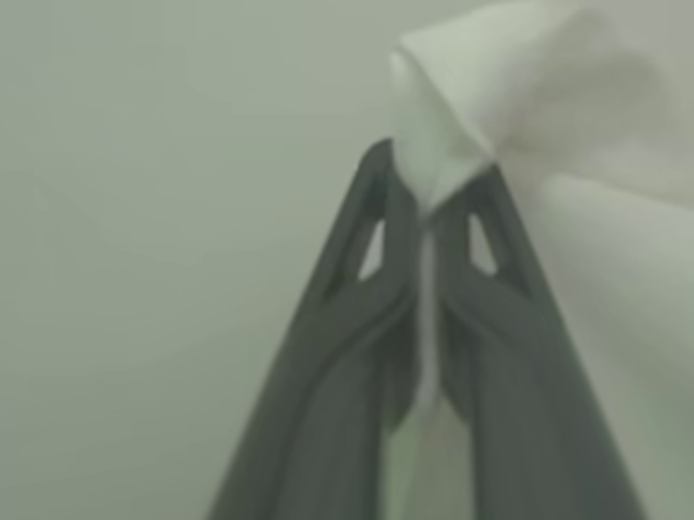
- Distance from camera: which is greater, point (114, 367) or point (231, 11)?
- Point (114, 367) is further away.
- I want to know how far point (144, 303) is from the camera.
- About 9.6 inches from the camera.
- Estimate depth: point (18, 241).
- That's 9.5 inches.
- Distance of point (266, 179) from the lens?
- 9.1 inches, roughly.
